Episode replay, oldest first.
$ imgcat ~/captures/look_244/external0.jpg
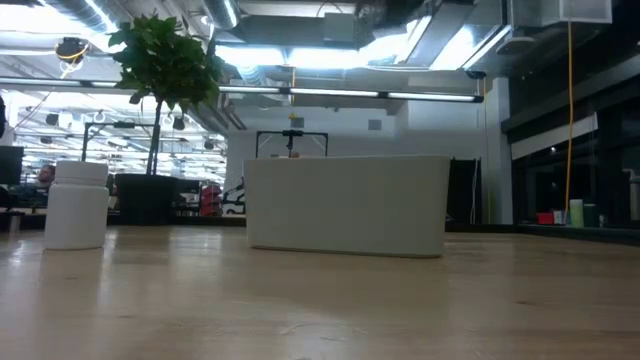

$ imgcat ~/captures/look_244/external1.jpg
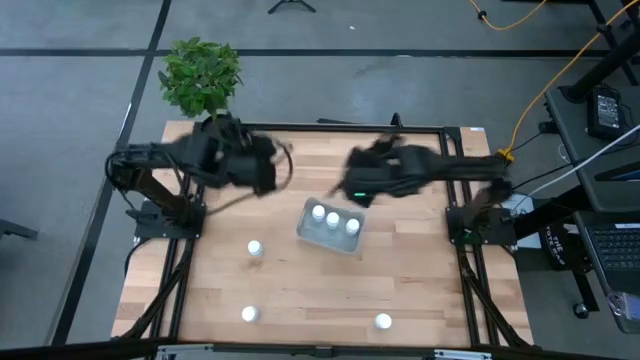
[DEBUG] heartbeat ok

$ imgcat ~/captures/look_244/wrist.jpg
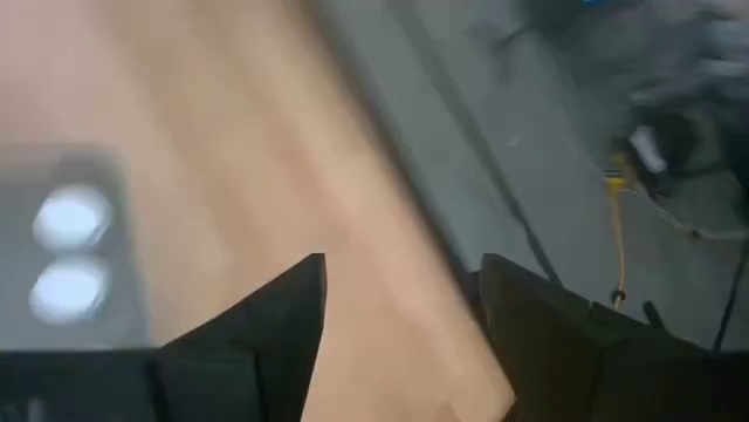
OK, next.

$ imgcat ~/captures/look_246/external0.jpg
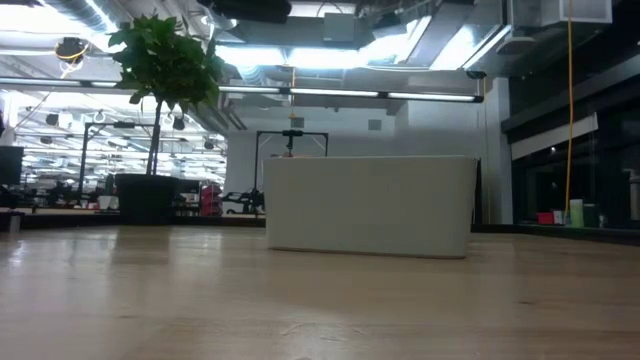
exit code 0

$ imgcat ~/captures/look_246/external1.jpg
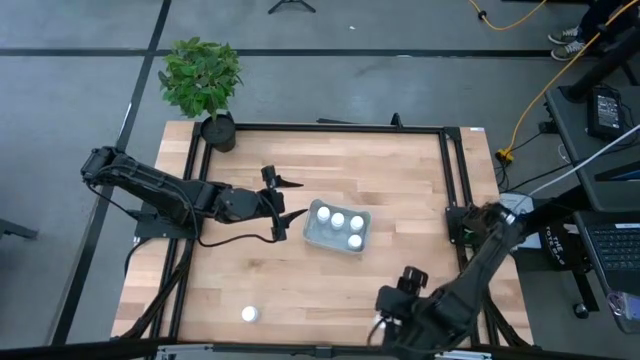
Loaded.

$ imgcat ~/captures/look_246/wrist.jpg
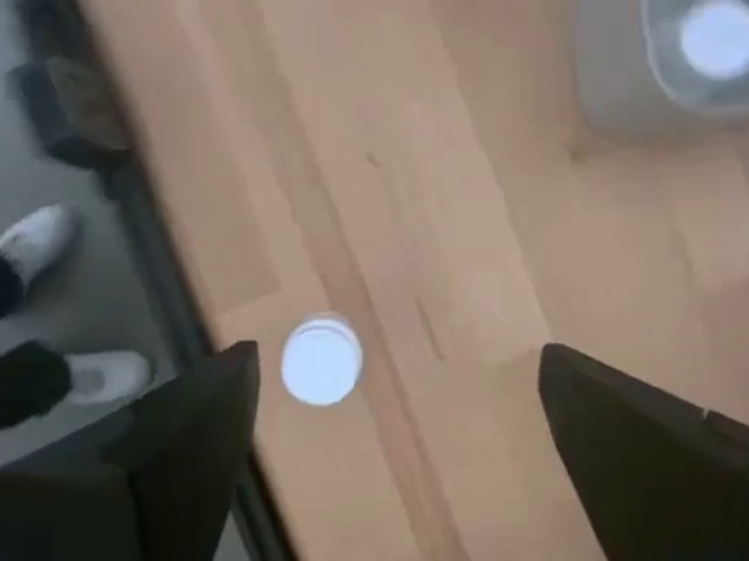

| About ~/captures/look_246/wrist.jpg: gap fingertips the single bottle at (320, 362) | 128mm |
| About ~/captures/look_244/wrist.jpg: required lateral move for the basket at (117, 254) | left |
